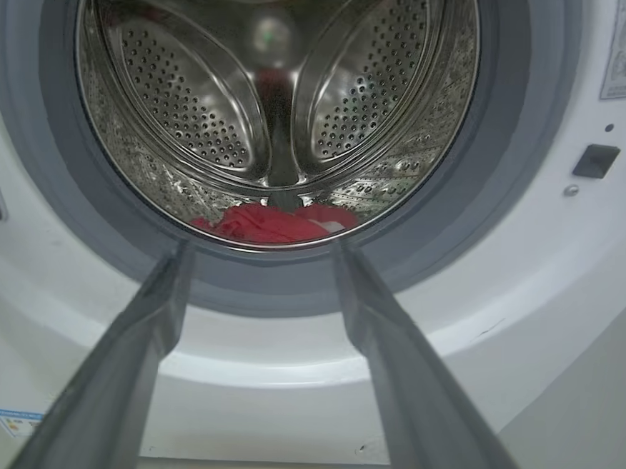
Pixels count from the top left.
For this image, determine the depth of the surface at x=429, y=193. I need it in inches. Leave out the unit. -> 12.1
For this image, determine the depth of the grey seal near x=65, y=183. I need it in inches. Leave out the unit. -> 8.5
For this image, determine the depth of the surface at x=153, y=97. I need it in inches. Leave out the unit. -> 22.0
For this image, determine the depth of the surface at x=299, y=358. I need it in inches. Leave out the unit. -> 13.7
